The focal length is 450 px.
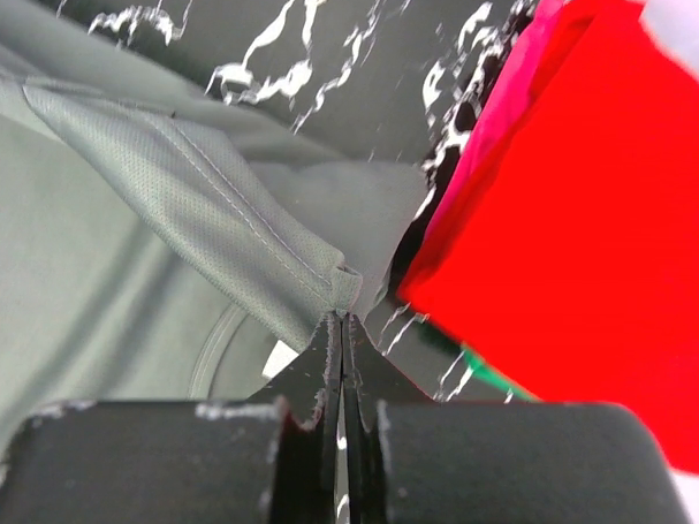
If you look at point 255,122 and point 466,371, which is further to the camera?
point 466,371

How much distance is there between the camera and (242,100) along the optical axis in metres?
0.255

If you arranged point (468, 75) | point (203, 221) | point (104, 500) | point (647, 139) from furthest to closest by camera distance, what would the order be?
point (468, 75)
point (647, 139)
point (203, 221)
point (104, 500)

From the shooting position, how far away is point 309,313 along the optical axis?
16.3cm

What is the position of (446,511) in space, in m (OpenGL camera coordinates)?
(0.006, -0.016, -0.029)

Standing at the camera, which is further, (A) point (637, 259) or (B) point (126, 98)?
(A) point (637, 259)

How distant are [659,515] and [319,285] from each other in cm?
13.8

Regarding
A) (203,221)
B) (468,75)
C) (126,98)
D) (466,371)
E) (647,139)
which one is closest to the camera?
(203,221)

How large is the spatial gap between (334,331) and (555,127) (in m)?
0.191

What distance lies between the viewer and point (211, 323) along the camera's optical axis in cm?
25.9

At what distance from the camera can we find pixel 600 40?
24.2 cm

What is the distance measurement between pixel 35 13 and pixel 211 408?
0.876 feet

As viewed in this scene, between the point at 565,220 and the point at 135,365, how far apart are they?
0.831ft

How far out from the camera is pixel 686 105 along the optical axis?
0.827 feet

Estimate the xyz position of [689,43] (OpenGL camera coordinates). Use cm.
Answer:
(24.5, 15.8, -32.5)

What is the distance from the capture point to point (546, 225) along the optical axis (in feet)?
0.816

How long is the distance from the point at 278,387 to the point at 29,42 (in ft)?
0.760

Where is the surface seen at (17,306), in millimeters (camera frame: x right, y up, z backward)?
(-172, -23, -230)

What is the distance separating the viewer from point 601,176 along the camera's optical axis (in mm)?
250

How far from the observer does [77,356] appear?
23.9 cm

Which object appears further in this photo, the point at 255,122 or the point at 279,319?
the point at 255,122

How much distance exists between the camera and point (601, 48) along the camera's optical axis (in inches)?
9.52

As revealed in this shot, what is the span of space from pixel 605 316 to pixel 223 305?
8.71 inches
